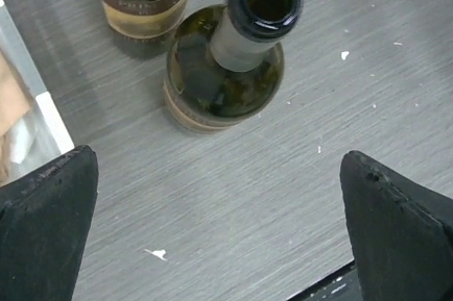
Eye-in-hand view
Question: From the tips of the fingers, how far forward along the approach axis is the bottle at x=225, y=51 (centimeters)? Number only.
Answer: 7.2

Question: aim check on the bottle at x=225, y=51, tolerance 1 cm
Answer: No.

